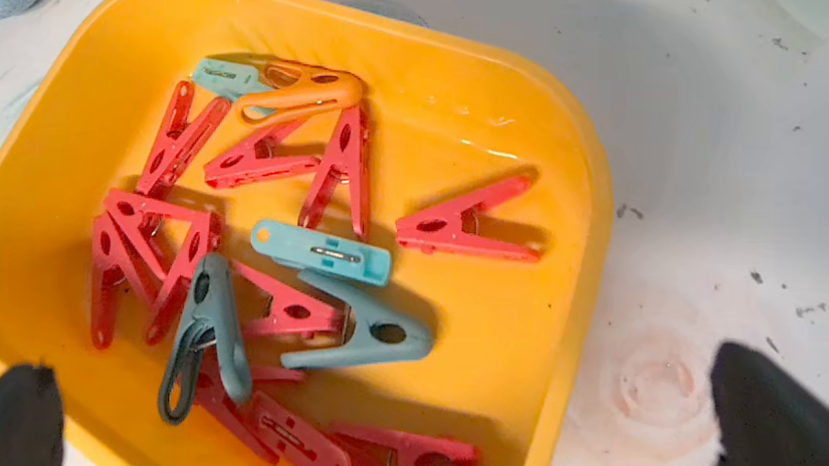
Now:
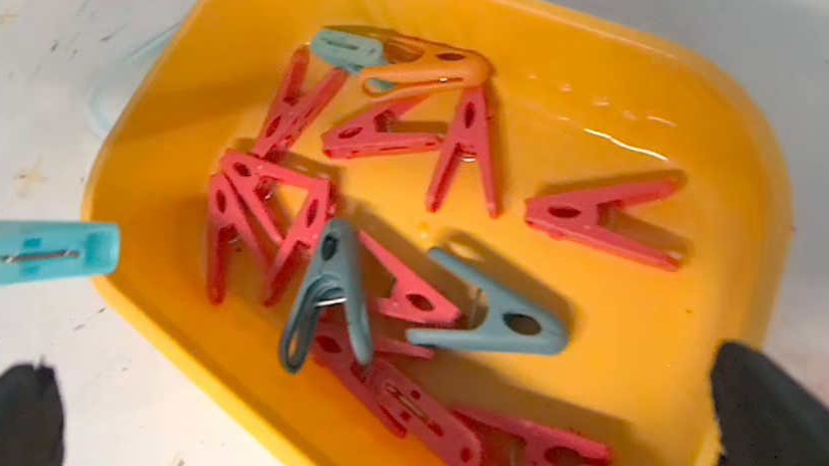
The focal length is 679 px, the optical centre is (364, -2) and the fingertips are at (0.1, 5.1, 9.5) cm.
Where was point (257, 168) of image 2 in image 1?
[141, 205]
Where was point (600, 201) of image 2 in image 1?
[464, 208]
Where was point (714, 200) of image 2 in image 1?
[568, 192]
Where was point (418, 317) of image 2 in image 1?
[297, 329]
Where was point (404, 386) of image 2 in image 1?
[279, 416]
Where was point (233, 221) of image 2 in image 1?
[118, 262]
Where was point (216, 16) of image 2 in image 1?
[86, 57]
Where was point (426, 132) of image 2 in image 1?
[305, 154]
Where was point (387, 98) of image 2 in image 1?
[267, 124]
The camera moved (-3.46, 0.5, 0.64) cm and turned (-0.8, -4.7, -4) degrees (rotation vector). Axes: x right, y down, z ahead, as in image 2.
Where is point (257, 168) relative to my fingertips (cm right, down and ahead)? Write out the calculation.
Match in image 1: (141, 205)
Lens distortion: small
Corrected for the turn = (141, 205) rotated by (0.8, 4.7, 4) degrees = (189, 176)
Disparity in x = 189 − 257 = -68 px
Pixels from centre = 189 − 364 = -175 px
Depth = (focal length × move right − pixels from centre × move ahead) / disparity = (679 × (-3.46) − (-175) × 0.64) / (-68) = (-2349.34 − (-112)) / (-68) = -2237.34 / (-68) = 32.9 cm
Right of the camera ≈ -5.2 cm
Down from the camera ≈ 7.7 cm
Offset = (right, down, depth) − fingertips = (-5.2, 7.7, 32.9) − (0.1, 5.1, 9.5) = (-5.3, 2.6, 23.4) cm
Would the fingertips close on that exact spot? no
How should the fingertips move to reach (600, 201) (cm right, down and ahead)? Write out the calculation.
Match in image 1: (464, 208)
Lens distortion: small
Corrected for the turn = (464, 208) rotated by (0.8, 4.7, 4) degrees = (506, 209)
Disparity in x = 506 − 600 = -94 px
Pixels from centre = 506 − 364 = 142 px
Depth = (focal length × move right − pixels from centre × move ahead) / disparity = (679 × (-3.46) − 142 × 0.64) / (-94) = (-2349.34 − 90.88) / (-94) = -2440.22 / (-94) = 26.0 cm
Right of the camera ≈ 9.0 cm
Down from the camera ≈ 7.2 cm
Offset = (right, down, depth) − fingertips = (9.0, 7.2, 26.0) − (0.1, 5.1, 9.5) = (8.9, 2.1, 16.5) cm
Would the fingertips close on that exact spot? no
